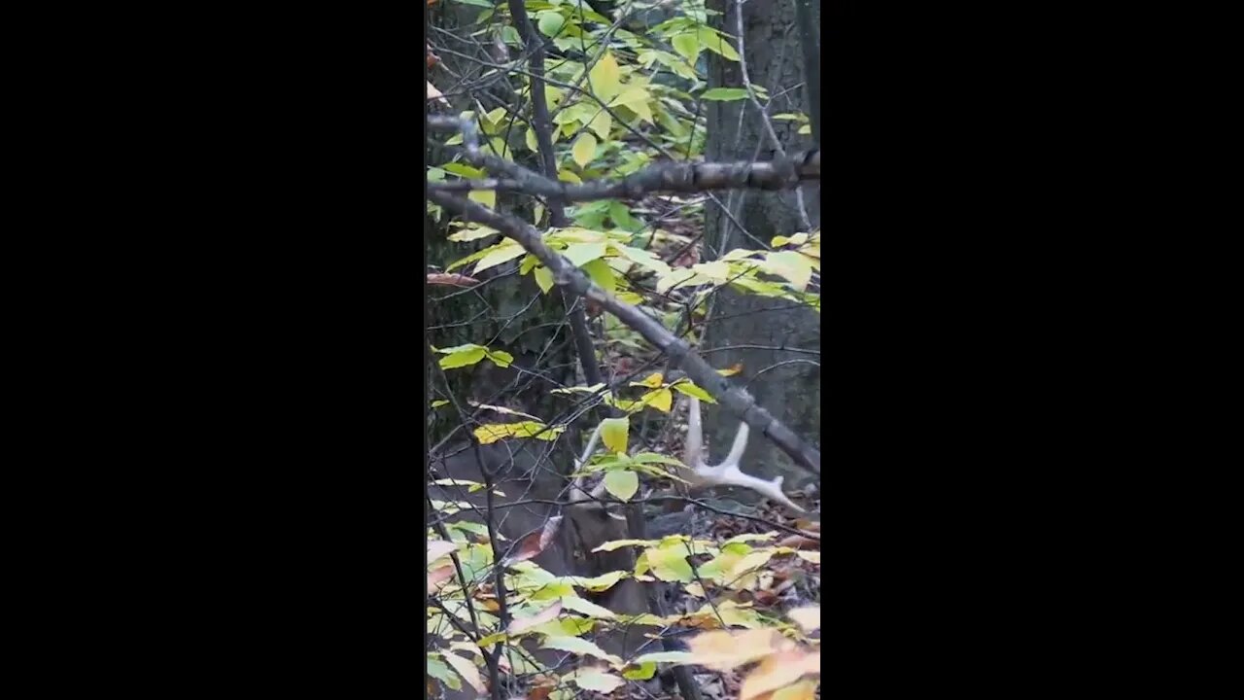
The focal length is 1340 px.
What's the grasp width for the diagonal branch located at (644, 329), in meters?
0.03

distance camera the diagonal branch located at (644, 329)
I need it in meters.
1.92

